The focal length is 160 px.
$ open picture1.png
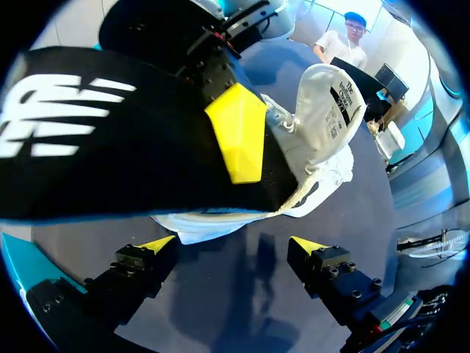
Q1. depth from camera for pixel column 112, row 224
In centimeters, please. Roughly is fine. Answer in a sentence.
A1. Pixel column 112, row 224 lies at roughly 17 cm from the camera.

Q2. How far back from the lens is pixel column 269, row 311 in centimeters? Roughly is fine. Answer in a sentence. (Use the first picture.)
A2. The estimated depth of pixel column 269, row 311 from the camera is 15 cm.

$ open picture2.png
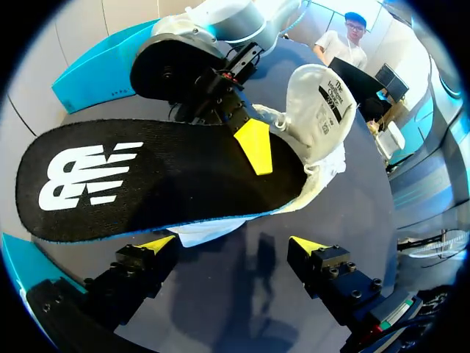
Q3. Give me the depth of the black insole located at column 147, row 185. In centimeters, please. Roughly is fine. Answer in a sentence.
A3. The black insole located at column 147, row 185 sits 6 cm from the camera.

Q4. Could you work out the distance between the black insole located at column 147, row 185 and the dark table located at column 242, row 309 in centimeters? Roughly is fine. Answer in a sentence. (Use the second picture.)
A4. From the black insole located at column 147, row 185 to the dark table located at column 242, row 309 it is 19 cm.

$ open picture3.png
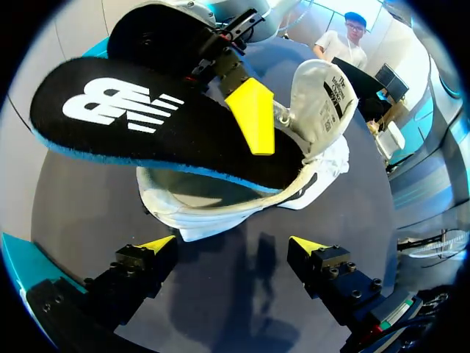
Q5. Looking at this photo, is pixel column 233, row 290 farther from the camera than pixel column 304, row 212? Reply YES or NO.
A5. NO.

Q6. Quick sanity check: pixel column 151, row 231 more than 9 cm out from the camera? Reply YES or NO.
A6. YES.

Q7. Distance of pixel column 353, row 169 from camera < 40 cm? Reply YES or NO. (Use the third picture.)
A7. YES.

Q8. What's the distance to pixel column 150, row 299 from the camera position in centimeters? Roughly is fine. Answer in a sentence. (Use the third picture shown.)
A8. As far as I can tell, pixel column 150, row 299 is 14 cm from the camera.

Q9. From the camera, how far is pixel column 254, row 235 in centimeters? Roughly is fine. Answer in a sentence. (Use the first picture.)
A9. Pixel column 254, row 235 has a depth from the camera of 19 cm.

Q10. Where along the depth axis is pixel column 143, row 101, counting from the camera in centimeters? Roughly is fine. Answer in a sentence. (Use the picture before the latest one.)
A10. Pixel column 143, row 101 has a depth from the camera of 26 cm.

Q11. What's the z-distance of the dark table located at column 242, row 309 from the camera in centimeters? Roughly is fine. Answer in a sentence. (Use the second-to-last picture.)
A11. The dark table located at column 242, row 309 appears at a camera distance of 15 cm.

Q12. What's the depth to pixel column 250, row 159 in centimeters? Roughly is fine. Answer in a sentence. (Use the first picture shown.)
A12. The distance between the lens and pixel column 250, row 159 is 6 cm.

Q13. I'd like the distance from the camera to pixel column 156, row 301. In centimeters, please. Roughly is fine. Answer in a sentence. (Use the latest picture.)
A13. Looking through the camera, pixel column 156, row 301 is about 14 cm away.

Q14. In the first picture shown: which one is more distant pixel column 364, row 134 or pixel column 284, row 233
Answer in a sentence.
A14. Measured from the camera, the farther of pixel column 364, row 134 and pixel column 284, row 233 is pixel column 364, row 134.

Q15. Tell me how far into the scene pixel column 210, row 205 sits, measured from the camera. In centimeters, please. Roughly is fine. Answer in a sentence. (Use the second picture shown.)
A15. Pixel column 210, row 205 sits 8 cm from the camera.

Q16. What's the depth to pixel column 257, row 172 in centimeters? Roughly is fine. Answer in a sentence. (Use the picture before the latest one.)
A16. The z-distance from the camera to pixel column 257, row 172 is 11 cm.

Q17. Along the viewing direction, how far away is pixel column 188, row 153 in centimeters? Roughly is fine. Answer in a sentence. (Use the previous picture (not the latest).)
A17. The range from the camera to pixel column 188, row 153 is 8 cm.

